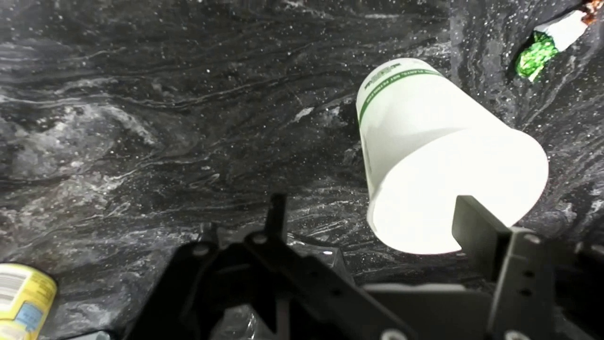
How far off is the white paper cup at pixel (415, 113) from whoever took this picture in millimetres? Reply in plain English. Approximately 183 mm.
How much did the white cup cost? The photo doesn't show the cup's price, so I can't tell.
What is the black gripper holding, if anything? The gripper doesn't appear to be holding anything.
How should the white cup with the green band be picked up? gently, without squeezing hard
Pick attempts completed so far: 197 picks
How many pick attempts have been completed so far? 197 picks
